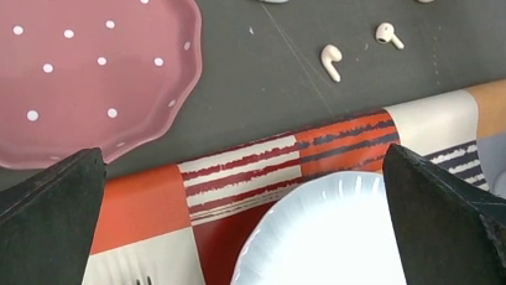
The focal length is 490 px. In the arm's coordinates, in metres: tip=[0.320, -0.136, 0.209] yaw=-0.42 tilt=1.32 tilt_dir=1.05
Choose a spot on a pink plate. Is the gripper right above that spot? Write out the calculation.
Pink plate: at (41, 40)
Where the gripper would land: (142, 240)
Offset right in the image ≈ -0.080 m
Offset up in the image ≈ 0.125 m
Image right, in the arm's axes = (cos(yaw), sin(yaw)) = (cos(-0.42), sin(-0.42)) = (0.913, -0.408)
Image up, in the arm's axes = (-sin(yaw), cos(yaw)) = (0.408, 0.913)
Move = offset right * image right + offset up * image up = -0.080 * (0.913, -0.408) + 0.125 * (0.408, 0.913) = (-0.022, 0.147) m
Target = tip + move = (0.320, -0.136) + (-0.022, 0.147) = (0.298, 0.011) m
Distance to move = sqrt((-0.022)^2 + 0.147^2) = 0.149 m
Lined up (within 0.02 m)? 0.149 >= 0.02, so no
